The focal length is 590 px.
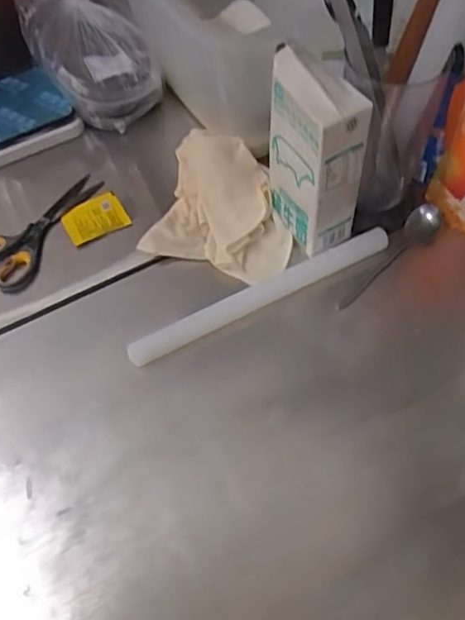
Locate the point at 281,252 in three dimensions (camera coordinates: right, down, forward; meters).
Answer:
(0.059, -0.068, 0.710)

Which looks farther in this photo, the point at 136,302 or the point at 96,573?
the point at 136,302

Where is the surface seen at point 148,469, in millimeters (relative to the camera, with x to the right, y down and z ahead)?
(-82, 157, 581)

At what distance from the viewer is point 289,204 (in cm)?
68.4

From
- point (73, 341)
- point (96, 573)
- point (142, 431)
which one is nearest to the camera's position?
point (96, 573)

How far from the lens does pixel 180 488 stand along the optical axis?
0.56 m

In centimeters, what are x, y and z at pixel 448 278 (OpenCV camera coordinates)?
(27.8, -4.1, 75.1)

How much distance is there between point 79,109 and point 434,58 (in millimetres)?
475

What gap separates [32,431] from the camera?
607 mm

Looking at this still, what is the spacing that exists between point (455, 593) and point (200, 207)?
2.086 feet

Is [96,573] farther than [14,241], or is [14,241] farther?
[14,241]

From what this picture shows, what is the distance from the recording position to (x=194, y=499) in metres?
0.55

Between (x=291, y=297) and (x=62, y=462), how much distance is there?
0.30 metres

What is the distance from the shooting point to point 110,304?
68.8cm

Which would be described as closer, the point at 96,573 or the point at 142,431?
the point at 96,573

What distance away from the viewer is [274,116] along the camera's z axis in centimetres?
62.0

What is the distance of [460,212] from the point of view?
68.7 centimetres

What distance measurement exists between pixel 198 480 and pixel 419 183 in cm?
42.6

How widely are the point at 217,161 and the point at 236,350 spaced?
0.23 m

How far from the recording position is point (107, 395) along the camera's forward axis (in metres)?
0.63

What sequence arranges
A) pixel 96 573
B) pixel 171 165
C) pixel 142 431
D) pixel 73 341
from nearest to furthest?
1. pixel 96 573
2. pixel 142 431
3. pixel 73 341
4. pixel 171 165

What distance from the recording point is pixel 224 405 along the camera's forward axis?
0.62 meters

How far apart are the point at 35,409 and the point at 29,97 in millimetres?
464
